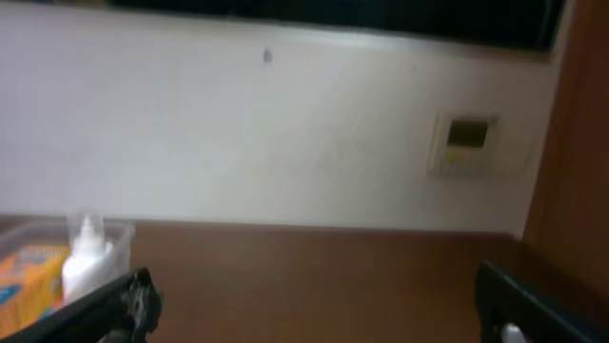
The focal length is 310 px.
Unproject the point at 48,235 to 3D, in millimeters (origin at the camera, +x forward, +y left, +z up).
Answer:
(381, 316, -82)

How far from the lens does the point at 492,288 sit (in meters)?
0.08

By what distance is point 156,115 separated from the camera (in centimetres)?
58.8

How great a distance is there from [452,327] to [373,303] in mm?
105

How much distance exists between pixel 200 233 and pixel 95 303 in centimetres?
55.9

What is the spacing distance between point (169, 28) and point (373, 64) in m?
0.38

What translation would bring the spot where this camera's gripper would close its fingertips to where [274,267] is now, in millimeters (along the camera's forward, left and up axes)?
(417, 45, -126)

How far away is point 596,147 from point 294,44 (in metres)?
0.58

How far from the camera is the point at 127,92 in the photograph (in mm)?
573

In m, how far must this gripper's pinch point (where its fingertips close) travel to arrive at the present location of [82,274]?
0.31

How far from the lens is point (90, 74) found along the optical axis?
0.56 meters

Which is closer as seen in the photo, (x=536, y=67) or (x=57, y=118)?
(x=57, y=118)

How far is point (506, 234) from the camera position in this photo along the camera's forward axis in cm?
70.8

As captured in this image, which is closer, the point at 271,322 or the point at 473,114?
the point at 271,322

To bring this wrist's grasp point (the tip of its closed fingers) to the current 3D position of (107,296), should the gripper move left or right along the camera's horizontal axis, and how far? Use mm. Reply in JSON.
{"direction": "left", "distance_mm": 46}

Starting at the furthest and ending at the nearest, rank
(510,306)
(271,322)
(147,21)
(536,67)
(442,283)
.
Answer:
(536,67)
(147,21)
(442,283)
(271,322)
(510,306)

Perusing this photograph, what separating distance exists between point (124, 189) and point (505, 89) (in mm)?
801

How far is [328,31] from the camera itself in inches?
22.56

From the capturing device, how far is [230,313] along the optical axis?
1.315ft

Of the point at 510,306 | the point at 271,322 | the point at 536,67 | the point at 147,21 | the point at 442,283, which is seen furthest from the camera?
the point at 536,67

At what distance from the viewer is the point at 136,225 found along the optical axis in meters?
0.61

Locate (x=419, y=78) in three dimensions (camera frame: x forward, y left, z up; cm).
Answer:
(60.4, -23.1, 18.0)

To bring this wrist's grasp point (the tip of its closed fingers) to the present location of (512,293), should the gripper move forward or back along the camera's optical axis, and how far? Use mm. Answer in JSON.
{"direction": "back", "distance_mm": 23}

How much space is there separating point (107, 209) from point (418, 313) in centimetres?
61.1

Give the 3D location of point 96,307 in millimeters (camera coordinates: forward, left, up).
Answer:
(69, 46, -31)

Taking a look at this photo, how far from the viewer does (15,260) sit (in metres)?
0.33

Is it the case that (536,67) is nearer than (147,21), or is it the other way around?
(147,21)
